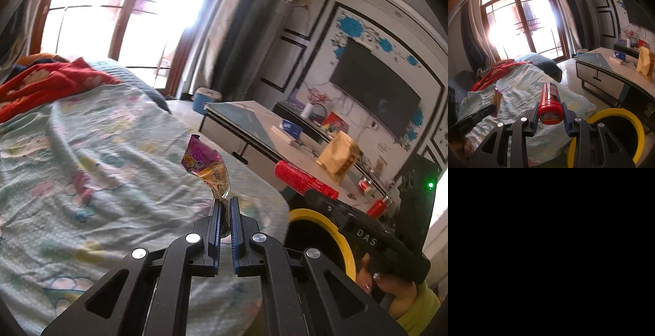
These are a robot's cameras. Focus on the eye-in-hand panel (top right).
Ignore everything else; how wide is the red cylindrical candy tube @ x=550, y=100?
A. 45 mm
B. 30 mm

B

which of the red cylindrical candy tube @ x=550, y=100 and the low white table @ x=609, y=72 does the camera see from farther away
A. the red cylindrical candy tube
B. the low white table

B

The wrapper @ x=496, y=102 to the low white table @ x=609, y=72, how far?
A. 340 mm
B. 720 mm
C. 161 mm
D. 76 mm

B

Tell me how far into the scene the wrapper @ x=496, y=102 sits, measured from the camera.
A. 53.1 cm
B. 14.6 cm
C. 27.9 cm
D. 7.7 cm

B

